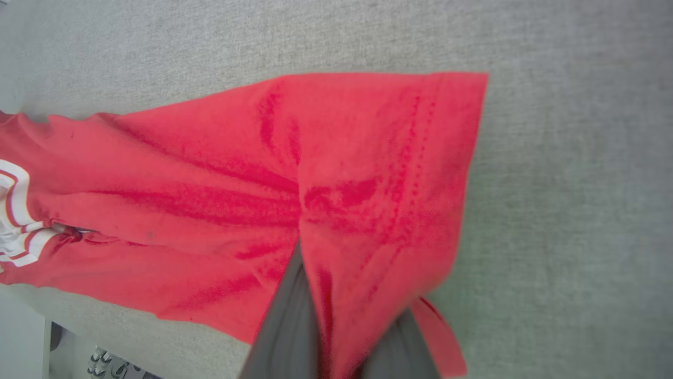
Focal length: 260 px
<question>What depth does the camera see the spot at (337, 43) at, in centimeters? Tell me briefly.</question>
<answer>Around 12.4 cm.</answer>
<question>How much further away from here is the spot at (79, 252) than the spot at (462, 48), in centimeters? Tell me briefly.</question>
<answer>Around 8.2 cm, I think.</answer>
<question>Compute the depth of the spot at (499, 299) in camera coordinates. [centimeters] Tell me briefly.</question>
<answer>About 10.0 cm from the camera.</answer>
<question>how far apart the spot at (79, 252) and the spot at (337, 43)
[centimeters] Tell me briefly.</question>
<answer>Around 23.9 cm.</answer>
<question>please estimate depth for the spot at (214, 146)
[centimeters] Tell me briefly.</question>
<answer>Close to 13.4 cm.</answer>
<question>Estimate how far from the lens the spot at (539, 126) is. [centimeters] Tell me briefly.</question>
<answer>Around 9.6 cm.</answer>
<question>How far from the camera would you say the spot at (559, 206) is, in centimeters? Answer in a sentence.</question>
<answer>It's roughly 9.3 cm from the lens.</answer>
